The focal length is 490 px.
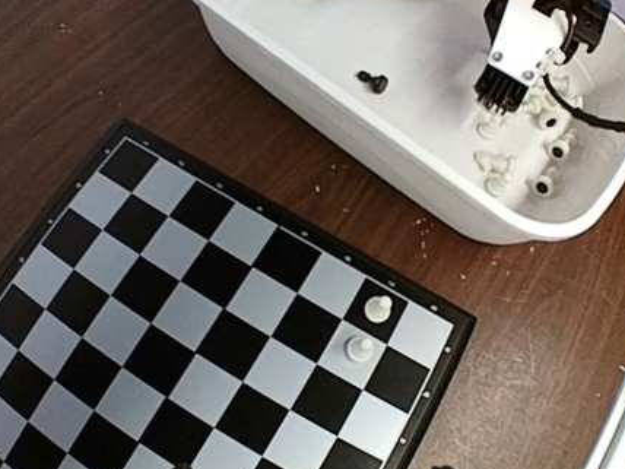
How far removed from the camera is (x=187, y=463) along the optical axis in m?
0.250

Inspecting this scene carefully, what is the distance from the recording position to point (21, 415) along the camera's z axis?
24.6 centimetres

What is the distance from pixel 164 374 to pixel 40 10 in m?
0.362

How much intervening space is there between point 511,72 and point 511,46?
0.020m

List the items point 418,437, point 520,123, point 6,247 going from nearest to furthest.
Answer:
1. point 418,437
2. point 6,247
3. point 520,123

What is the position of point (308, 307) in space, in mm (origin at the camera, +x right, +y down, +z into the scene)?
(-2, 44, 294)

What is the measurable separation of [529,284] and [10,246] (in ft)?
1.221

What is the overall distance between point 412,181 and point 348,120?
5.7cm

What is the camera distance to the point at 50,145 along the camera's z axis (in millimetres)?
334

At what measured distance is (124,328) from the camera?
0.904ft

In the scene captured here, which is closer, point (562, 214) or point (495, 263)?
point (562, 214)

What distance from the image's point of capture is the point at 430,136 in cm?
36.8

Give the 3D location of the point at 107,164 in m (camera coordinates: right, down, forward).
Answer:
(-0.141, -0.048, 0.316)

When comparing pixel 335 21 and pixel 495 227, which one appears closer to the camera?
pixel 495 227

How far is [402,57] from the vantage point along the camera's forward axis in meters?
0.398

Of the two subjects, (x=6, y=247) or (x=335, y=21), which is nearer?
(x=6, y=247)

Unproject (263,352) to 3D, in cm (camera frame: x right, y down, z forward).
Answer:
(-2.8, 6.9, 28.0)

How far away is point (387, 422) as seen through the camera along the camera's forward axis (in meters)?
0.272

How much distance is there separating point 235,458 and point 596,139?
36.0cm

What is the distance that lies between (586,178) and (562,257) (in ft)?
0.210

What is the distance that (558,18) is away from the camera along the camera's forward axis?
11.97 inches

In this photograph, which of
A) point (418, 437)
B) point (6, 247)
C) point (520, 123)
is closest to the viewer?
point (418, 437)

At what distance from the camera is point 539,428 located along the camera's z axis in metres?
0.294
